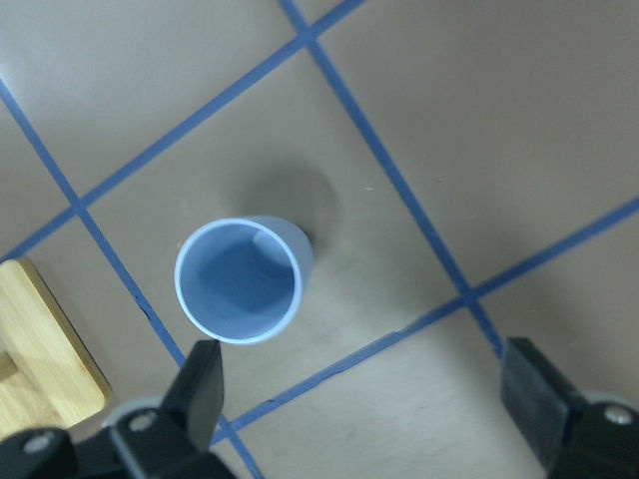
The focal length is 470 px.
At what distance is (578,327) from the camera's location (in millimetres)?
360

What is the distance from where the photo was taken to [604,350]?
36.0cm

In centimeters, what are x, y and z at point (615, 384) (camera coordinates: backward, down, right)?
(-36.2, 11.5, 22.4)

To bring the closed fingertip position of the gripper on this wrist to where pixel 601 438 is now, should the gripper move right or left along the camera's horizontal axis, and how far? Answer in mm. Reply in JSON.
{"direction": "right", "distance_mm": 43}

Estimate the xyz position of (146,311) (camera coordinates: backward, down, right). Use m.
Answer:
(-0.410, 0.065, -0.159)

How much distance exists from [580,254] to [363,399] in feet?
0.678

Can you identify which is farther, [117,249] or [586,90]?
[117,249]

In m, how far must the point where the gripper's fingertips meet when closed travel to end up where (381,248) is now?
0.217

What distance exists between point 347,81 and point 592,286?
243 mm

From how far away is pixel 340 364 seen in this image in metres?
0.392

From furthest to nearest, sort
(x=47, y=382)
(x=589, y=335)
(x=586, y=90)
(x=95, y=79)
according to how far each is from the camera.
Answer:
(x=47, y=382) > (x=95, y=79) > (x=589, y=335) > (x=586, y=90)

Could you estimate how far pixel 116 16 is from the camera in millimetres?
372

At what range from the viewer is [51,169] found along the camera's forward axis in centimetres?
40.1

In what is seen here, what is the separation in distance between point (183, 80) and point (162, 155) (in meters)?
0.063

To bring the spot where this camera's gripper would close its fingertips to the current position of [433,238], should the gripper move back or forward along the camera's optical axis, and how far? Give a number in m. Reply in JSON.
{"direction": "forward", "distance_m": 0.206}

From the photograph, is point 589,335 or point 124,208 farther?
point 124,208

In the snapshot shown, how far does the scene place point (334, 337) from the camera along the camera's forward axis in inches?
15.33

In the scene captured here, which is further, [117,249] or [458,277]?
[117,249]

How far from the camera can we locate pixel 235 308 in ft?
1.085

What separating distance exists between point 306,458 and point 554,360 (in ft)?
0.737

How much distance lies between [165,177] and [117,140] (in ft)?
0.167

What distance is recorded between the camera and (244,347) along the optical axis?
1.322 feet

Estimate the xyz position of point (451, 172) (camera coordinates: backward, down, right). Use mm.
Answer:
(-355, -50, 94)

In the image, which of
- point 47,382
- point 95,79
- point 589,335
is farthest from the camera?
point 47,382

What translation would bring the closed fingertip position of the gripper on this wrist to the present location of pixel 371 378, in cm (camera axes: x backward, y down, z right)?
(-23.1, 7.9, 2.6)

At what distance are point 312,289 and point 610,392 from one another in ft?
0.814

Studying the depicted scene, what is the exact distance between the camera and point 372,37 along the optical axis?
0.348 metres
